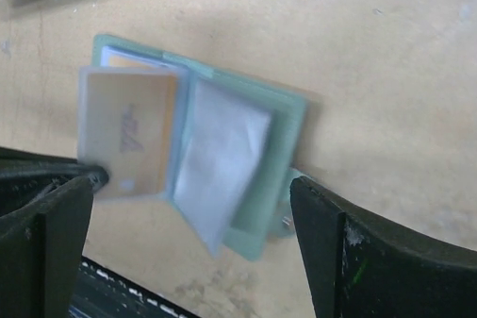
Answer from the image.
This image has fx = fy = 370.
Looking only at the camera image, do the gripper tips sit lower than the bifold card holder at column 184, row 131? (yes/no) Yes.
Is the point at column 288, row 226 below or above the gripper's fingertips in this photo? Below.
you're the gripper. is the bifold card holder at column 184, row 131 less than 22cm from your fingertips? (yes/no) Yes.
